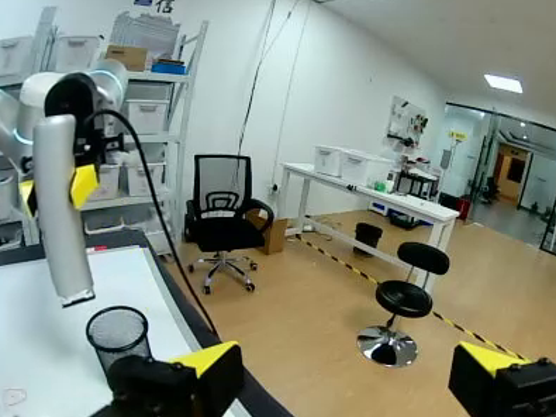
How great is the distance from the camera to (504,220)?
14.219 feet

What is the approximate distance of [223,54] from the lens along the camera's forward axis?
2.410 metres

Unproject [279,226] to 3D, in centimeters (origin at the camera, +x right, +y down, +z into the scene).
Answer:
(1.2, 15.2, 258.5)

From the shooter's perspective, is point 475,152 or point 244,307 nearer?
point 244,307

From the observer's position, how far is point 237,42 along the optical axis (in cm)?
244.6

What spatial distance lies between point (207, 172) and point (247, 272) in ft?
2.636

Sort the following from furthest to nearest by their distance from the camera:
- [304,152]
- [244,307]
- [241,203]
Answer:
[304,152]
[241,203]
[244,307]

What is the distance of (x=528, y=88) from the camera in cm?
310.2

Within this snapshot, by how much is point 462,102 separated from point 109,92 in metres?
6.284

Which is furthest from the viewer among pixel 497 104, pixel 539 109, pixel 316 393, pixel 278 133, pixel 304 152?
pixel 497 104

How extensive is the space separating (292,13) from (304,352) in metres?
3.076

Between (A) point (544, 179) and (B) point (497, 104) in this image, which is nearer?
(A) point (544, 179)

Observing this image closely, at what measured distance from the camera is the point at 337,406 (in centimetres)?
109.8

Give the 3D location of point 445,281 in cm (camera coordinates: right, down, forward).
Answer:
(155.5, 66.9, 239.6)

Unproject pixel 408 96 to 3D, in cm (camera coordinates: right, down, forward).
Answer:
(201.8, -187.6, 423.2)

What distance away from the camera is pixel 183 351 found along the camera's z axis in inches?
16.17

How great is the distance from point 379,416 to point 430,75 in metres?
5.317

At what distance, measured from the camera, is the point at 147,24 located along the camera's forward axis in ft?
6.325

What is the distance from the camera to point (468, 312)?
188.0 centimetres

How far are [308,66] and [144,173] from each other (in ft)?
6.847

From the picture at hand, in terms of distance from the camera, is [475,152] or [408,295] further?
[475,152]

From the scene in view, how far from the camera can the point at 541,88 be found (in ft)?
9.354

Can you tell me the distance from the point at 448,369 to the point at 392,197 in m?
1.217
